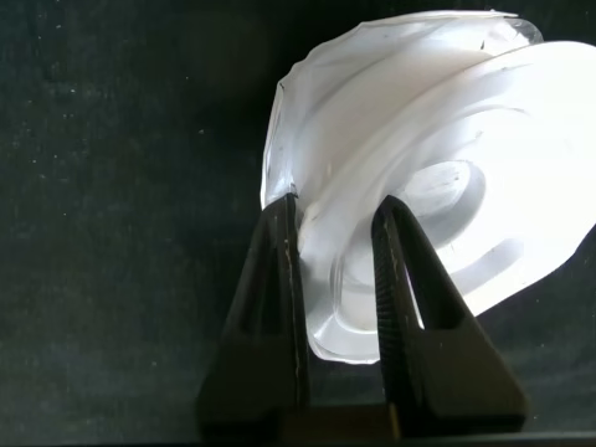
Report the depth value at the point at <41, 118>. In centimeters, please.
About 10.4 centimeters.
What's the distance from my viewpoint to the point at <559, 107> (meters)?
Approximately 0.104 meters.
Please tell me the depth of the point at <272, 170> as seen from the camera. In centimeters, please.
Somewhere near 11.8 centimeters.
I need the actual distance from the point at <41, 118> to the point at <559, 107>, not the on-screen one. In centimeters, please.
They're about 13.6 centimeters apart.
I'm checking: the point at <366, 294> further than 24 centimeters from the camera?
No
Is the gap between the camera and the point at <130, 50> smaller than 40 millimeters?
No
